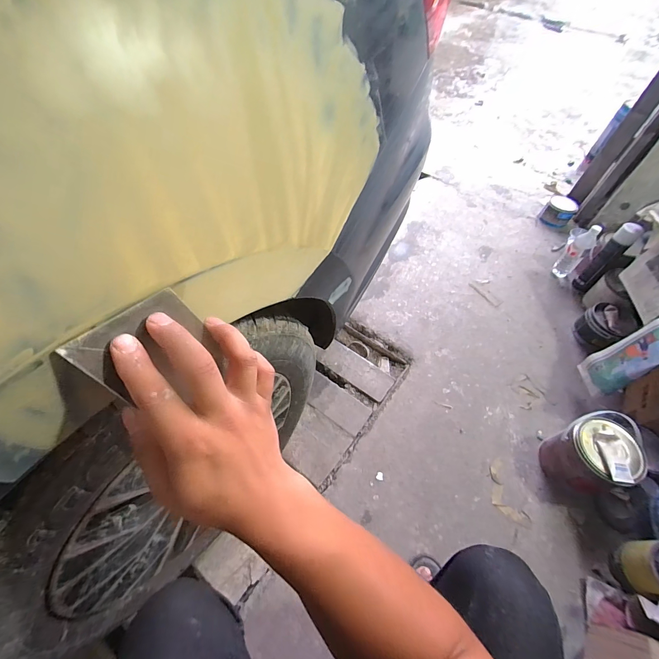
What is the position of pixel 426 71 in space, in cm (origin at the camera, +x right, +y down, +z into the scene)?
(16.9, -44.6, 54.3)

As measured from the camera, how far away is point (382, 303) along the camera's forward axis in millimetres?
1176

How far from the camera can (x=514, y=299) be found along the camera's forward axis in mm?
1204

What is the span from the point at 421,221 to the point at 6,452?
1.542m

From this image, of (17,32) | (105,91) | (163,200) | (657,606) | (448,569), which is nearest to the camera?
(17,32)

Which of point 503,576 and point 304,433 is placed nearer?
point 503,576

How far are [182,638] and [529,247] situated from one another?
1.656m

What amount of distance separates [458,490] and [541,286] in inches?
36.00

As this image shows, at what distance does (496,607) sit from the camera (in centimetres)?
34.2

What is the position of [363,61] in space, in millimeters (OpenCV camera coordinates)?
(39, -302, 354)

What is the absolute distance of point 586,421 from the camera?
2.458 feet

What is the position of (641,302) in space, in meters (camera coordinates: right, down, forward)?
(0.881, -0.075, 0.867)

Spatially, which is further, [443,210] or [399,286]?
[443,210]

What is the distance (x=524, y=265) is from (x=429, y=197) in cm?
58.1

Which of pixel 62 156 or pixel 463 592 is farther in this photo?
pixel 463 592

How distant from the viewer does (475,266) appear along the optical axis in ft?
4.252

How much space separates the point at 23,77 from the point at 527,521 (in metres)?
1.078

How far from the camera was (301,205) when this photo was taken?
33.1 cm

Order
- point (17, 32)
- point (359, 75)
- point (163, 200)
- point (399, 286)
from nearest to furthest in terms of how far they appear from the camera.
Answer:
point (17, 32) → point (163, 200) → point (359, 75) → point (399, 286)

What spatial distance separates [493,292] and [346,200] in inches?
40.21

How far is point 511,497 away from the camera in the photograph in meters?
0.808

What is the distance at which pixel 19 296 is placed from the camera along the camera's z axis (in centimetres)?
17.0

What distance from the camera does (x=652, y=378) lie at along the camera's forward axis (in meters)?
0.823
